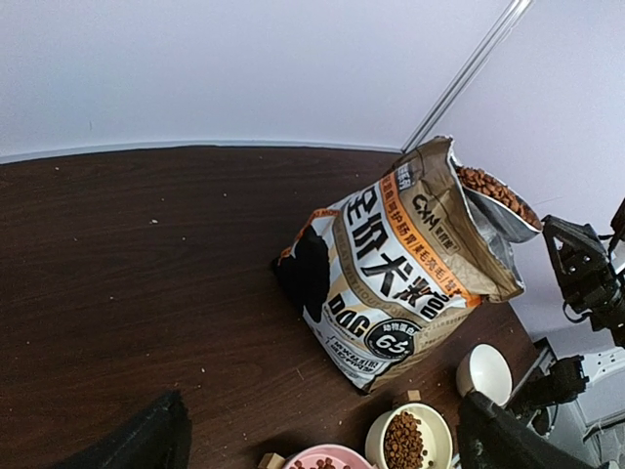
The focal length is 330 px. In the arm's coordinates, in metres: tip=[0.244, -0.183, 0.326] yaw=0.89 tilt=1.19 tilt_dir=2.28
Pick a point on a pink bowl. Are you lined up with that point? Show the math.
Pink bowl: pixel (344, 456)
Where the gripper would land if lowered straight down: (209, 457)
Offset right in the picture ~ 0.154 m
Offset up in the picture ~ 0.013 m
Picture right, in the arm's axes = (cos(yaw), sin(yaw)) = (cos(0.89), sin(0.89)) = (0.629, 0.777)
Picture up, in the arm's axes = (-sin(yaw), cos(yaw)) = (-0.777, 0.629)
Move = offset right * picture right + offset up * picture up = 0.154 * (0.629, 0.777) + 0.013 * (-0.777, 0.629) = (0.087, 0.128) m
New position = tip + move = (0.244, -0.183) + (0.087, 0.128) = (0.331, -0.055) m
Distance to move = sqrt(0.087**2 + 0.128**2) = 0.155 m
Lined up (within 0.02 m)? 0.155 >= 0.02, so no
